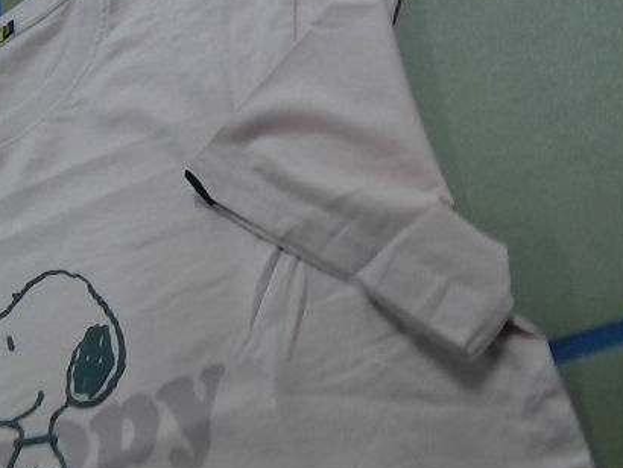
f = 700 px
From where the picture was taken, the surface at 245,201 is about 34.5 cm away.
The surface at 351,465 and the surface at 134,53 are 25.4 cm apart.
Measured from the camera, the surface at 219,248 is 34.5 cm away.
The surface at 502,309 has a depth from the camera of 27.5 cm.
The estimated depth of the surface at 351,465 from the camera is 29.0 cm.
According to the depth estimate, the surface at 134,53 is 40.2 cm from the camera.
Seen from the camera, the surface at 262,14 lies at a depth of 38.0 cm.
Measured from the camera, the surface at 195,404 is 32.4 cm away.
